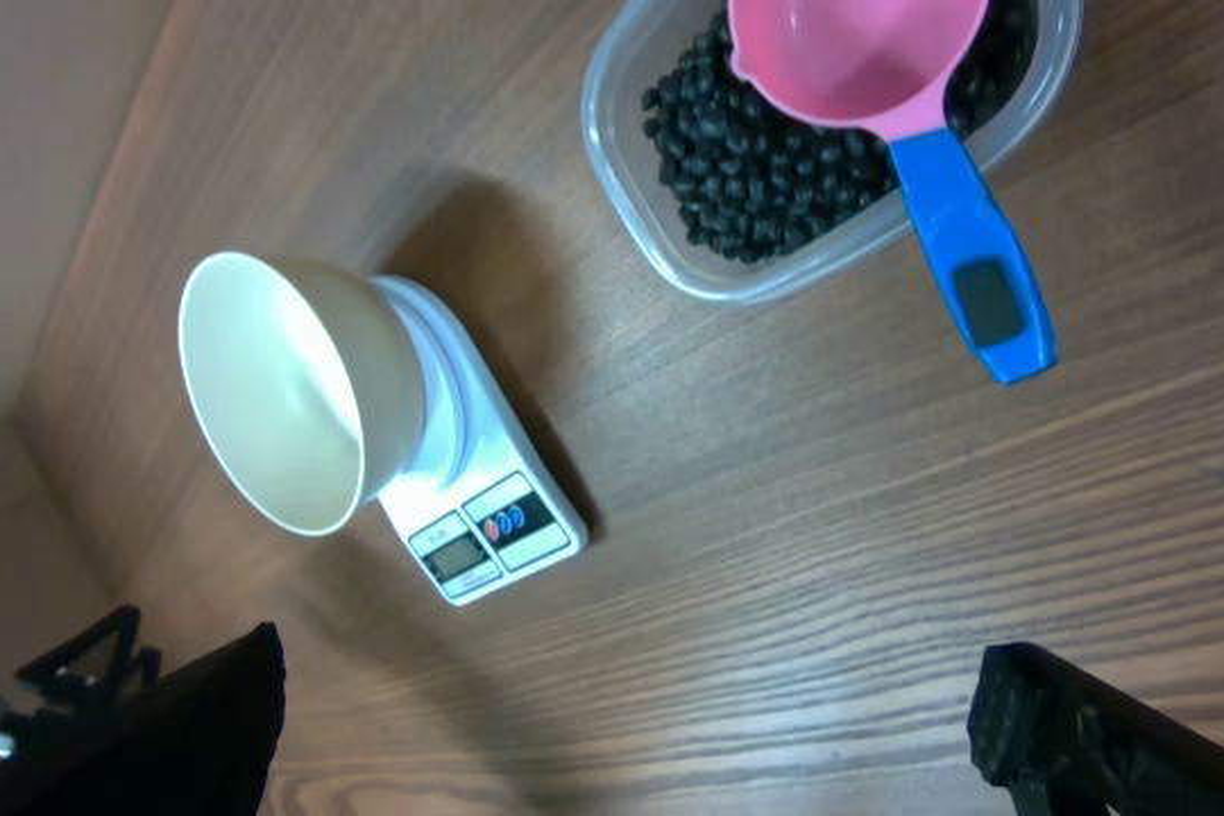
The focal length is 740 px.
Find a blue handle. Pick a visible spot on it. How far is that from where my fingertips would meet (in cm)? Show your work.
Where the fingertips would meet: pixel (639, 676), depth ≈ 9.5 cm
Blue handle: pixel (969, 236), depth ≈ 21.9 cm
Forward = object depth - fingertip depth = 21.9 - 9.5 = 12.4 cm
Right of the fingertips ≈ 9.8 cm
Down from the fingertips ≈ -8.6 cm
Distance = sqrt(forward^2 + right^2 + down^2) = sqrt(12.4^2 + 9.8^2 + (-8.6)^2) = 18.0 cm
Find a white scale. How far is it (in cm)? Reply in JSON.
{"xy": [490, 524], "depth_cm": 47.0}
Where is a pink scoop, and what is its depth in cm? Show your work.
Pixel: (853, 60)
Edge pixels: (735, 70), (953, 70)
Span in pixels = 953 - 735 = 218 px
True span ≈ 6.4 cm
Depth = focal length * true span / span in pixels = 740 * 6.4 / 218 = 21.7 cm
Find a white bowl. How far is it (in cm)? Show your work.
Pixel: (298, 354)
Edge pixels: (190, 274), (390, 474)
Span in pixels = sqrt((390 - 190)^2 + (474 - 274)^2) = 283 px
True span ≈ 16.3 cm
Depth = focal length * true span / span in pixels = 740 * 16.3 / 283 = 42.6 cm
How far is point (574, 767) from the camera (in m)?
0.534
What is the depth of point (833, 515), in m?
0.363
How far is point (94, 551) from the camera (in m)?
0.939
